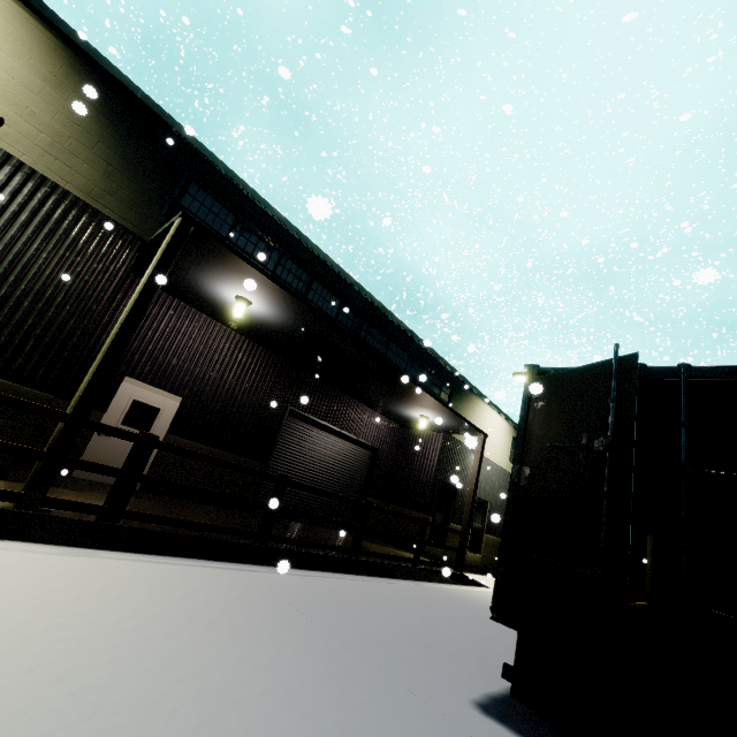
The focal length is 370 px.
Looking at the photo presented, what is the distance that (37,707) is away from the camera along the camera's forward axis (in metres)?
2.00

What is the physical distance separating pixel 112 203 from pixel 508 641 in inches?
430

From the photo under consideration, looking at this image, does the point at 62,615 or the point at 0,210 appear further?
the point at 0,210

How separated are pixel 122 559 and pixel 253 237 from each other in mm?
7579

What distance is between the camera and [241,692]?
266cm

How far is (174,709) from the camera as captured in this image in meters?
2.29

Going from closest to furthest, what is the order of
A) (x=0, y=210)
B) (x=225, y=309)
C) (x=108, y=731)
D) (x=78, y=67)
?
(x=108, y=731), (x=0, y=210), (x=78, y=67), (x=225, y=309)

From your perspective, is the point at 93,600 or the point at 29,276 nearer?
the point at 93,600

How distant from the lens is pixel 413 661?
4176mm

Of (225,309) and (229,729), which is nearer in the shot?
(229,729)

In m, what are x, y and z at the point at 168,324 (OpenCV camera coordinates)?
(-5.33, -1.18, 9.83)

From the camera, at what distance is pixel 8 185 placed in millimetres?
6215

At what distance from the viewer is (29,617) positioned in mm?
2793

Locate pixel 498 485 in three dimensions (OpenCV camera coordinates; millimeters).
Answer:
(6839, 6170, 19453)

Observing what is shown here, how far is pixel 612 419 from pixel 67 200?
30.2 feet

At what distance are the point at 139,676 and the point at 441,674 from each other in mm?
3084

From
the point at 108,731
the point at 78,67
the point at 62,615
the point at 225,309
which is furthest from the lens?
the point at 225,309

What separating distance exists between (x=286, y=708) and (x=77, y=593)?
7.32ft

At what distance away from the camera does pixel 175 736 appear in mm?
2078

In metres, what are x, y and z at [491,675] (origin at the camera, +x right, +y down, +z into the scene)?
(1.49, 3.73, 4.48)

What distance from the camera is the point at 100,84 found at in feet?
23.6

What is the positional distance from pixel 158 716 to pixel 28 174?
8.31 metres

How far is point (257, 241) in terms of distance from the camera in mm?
9734
